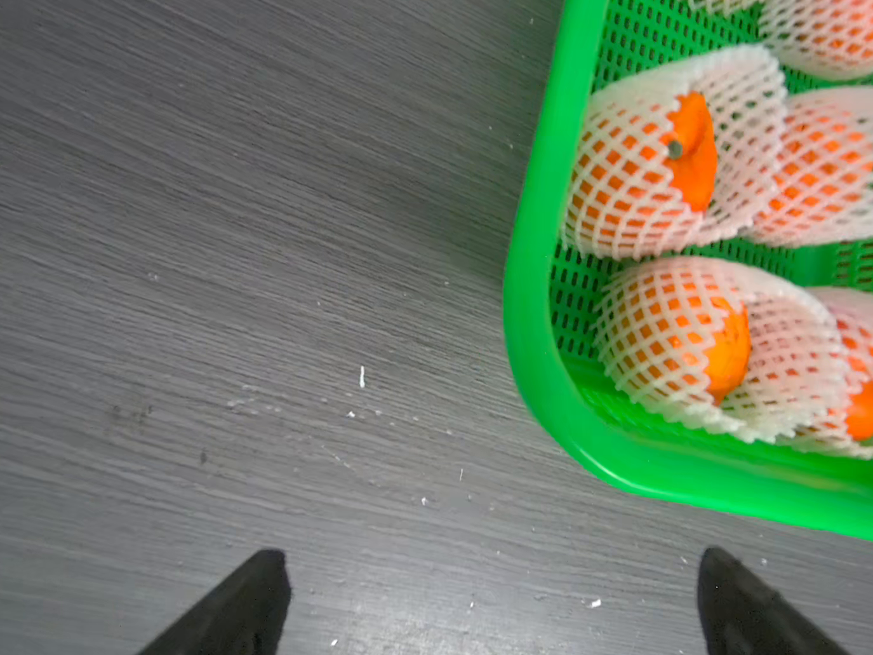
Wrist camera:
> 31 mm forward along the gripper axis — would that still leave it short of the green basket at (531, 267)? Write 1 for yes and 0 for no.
1
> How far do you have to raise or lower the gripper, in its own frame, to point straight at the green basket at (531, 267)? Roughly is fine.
On the wrist cam picture, the green basket at (531, 267) is away from where the fingers aim, vertically, by 46 mm up.
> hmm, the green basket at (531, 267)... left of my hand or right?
With respect to the fingers, the green basket at (531, 267) is located on the right.
